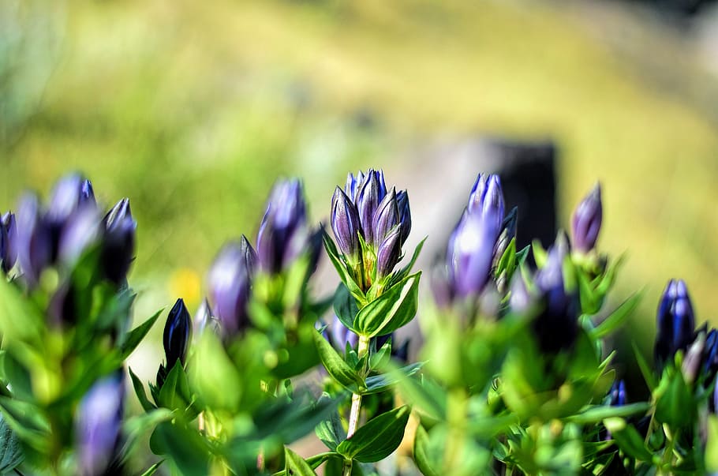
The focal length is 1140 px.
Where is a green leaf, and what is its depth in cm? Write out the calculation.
Location: (608, 413)
Edge pixels: (567, 419), (650, 406)
Span in pixels = √((650 − 567)² + (419 − 406)²) = 84 px
True span ≈ 3.1 cm
Distance = focal length × true span / span in pixels = 1140 × 3.1 / 84 = 42.1 cm
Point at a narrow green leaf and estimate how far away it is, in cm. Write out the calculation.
Location: (376, 436)
Edge pixels: (345, 457), (409, 413)
Span in pixels = √((409 − 345)² + (457 − 413)²) = 78 px
True span ≈ 3.2 cm
Distance = focal length × true span / span in pixels = 1140 × 3.2 / 78 = 46.8 cm
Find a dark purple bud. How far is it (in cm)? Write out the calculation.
Location: (555, 304)
Edge pixels: (555, 351), (557, 238)
Span in pixels = √((557 − 555)² + (351 − 238)²) = 113 px
True span ≈ 4.0 cm
Distance = focal length × true span / span in pixels = 1140 × 4.0 / 113 = 40.4 cm
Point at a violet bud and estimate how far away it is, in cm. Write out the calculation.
Location: (232, 286)
Edge pixels: (229, 334), (235, 242)
Span in pixels = √((235 − 229)² + (334 − 242)²) = 92 px
True span ≈ 3.4 cm
Distance = focal length × true span / span in pixels = 1140 × 3.4 / 92 = 42.1 cm
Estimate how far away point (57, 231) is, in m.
0.408
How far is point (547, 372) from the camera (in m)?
0.402
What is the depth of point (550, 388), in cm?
40.1
